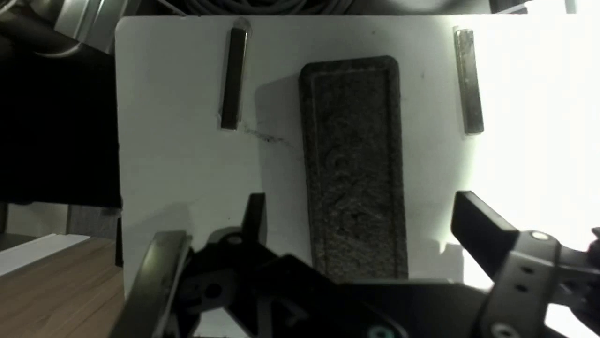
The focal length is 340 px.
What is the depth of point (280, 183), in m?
0.209
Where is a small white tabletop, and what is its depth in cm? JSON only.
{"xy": [182, 159], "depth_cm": 21.3}
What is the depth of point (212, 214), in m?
0.214
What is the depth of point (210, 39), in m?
0.207
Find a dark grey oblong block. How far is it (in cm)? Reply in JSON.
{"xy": [353, 155], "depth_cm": 17.7}
